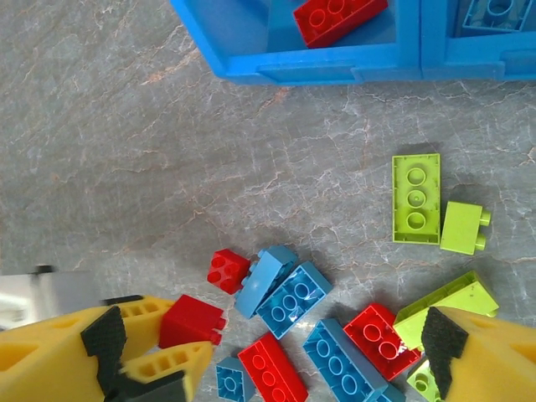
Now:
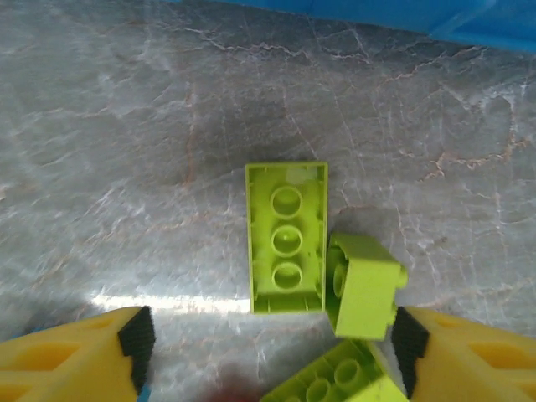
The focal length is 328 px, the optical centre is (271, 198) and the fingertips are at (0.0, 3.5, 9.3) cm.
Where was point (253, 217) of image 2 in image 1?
[396, 185]
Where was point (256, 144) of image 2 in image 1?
[401, 148]
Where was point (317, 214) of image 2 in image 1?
[434, 184]
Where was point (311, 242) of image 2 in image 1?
[431, 200]
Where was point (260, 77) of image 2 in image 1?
[404, 113]
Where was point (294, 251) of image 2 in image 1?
[420, 205]
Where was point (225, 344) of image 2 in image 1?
[378, 268]
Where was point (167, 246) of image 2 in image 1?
[349, 205]
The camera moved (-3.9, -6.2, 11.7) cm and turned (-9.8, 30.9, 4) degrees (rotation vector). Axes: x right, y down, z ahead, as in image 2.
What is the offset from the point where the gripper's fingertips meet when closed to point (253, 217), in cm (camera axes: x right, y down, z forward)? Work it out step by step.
Same point in image 1: (396, 185)
Lens distortion: small
Without the rotation = (396, 185) rotated by (9.8, -30.9, -4) degrees = (210, 126)
Parallax in y = 126 - 217 = -91 px
Pixels from centre = 126 - 198 = -72 px
Depth = (focal length × move down - pixels from centre × move ahead) / parallax = (328 × (-6.2) - (-72) × 11.7) / (-91) = (-2033.6 - (-842.4)) / (-91) = -1191.2 / (-91) = 13.1 cm
Right of the camera = (x - centre x) × depth / focal length = (253 - 271) × 13.1 / 328 = -0.7 cm
Down from the camera = (y - centre y) × depth / focal length = (217 - 198) × 13.1 / 328 = 0.8 cm
From the fingertips = (right, down, depth) - fingertips = (-0.7, 0.8, 13.1) - (0.0, 3.5, 9.3) = (-0.7, -2.7, 3.8) cm
Between the fingers? no
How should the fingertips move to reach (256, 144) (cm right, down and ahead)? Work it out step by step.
Same point in image 1: (401, 148)
Lens distortion: small
Without the rotation = (401, 148) rotated by (9.8, -30.9, -4) degrees = (213, 89)
Parallax in y = 89 - 144 = -55 px
Pixels from centre = 89 - 198 = -109 px
Depth = (focal length × move down - pixels from centre × move ahead) / parallax = (328 × (-6.2) - (-109) × 11.7) / (-55) = (-2033.6 - (-1275.3)) / (-55) = -758.3 / (-55) = 13.8 cm
Right of the camera = (x - centre x) × depth / focal length = (256 - 271) × 13.8 / 328 = -0.6 cm
Down from the camera = (y - centre y) × depth / focal length = (144 - 198) × 13.8 / 328 = -2.3 cm
From the fingertips = (right, down, depth) - fingertips = (-0.6, -2.3, 13.8) - (0.0, 3.5, 9.3) = (-0.6, -5.8, 4.5) cm
Between the fingers? no
